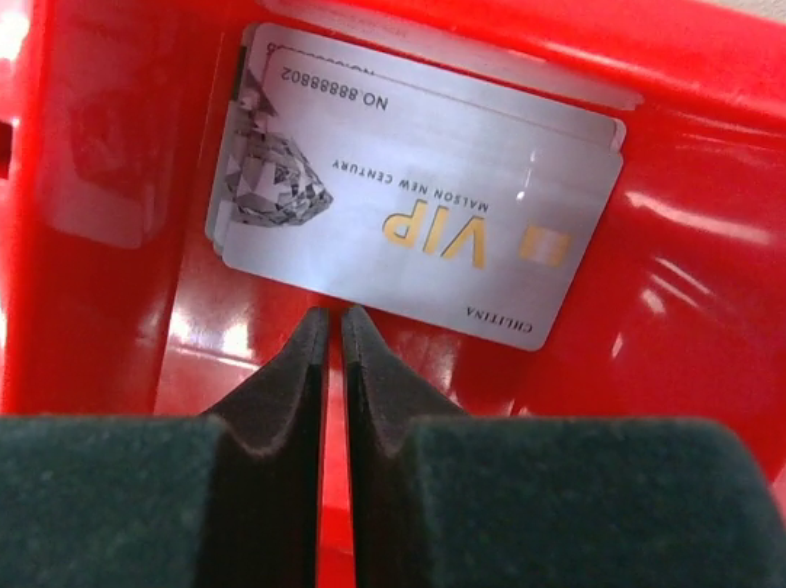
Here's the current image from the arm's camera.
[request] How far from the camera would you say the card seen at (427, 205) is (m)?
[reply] 0.139 meters.
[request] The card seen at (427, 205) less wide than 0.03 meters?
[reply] No.
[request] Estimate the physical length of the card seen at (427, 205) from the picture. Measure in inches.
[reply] 3.6 inches.
